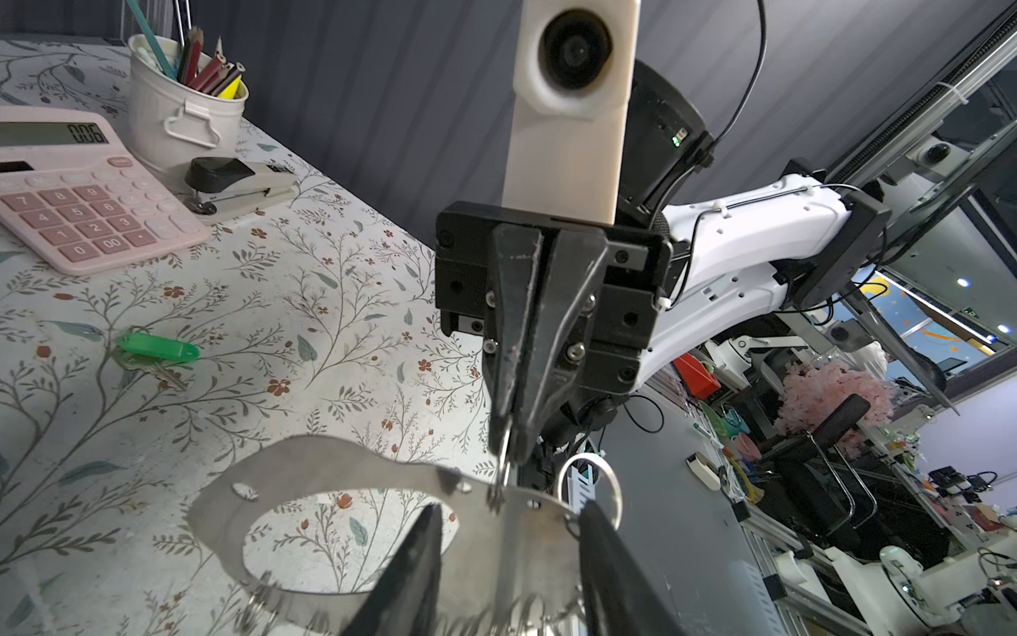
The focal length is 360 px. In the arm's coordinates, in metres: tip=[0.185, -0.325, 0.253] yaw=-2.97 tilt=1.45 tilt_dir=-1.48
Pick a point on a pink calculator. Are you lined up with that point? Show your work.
Pink calculator: at (86, 206)
Going straight down, the gripper lands: below the image
Error right in the image ≈ -0.302 m
Error up in the image ≈ 0.262 m
Image right, in the arm's axes = (cos(yaw), sin(yaw)) = (cos(-2.97), sin(-2.97)) = (-0.985, -0.171)
Image up, in the arm's axes = (-sin(yaw), cos(yaw)) = (0.171, -0.985)
Move = error right · image right + error up · image up = -0.302 · (-0.985, -0.171) + 0.262 · (0.171, -0.985) = (0.342, -0.206) m
Goal = tip + move = (0.185, -0.325) + (0.342, -0.206) = (0.527, -0.531) m
Length of the move = √(0.342² + (-0.206)²) = 0.399 m
Lined up (within 0.02 m)? 0.399 ≥ 0.02, so no
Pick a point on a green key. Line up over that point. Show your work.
Green key: at (139, 343)
Going straight down, the gripper lands: below the image
Error right in the image ≈ -0.198 m
Error up in the image ≈ 0.173 m
Image right, in the arm's axes = (cos(yaw), sin(yaw)) = (cos(-2.97), sin(-2.97)) = (-0.985, -0.171)
Image up, in the arm's axes = (-sin(yaw), cos(yaw)) = (0.171, -0.985)
Move = error right · image right + error up · image up = -0.198 · (-0.985, -0.171) + 0.173 · (0.171, -0.985) = (0.225, -0.137) m
Goal = tip + move = (0.185, -0.325) + (0.225, -0.137) = (0.410, -0.462) m
Length of the move = √(0.225² + (-0.137)²) = 0.263 m
Already lined up (within 0.02 m)? 0.263 ≥ 0.02, so no
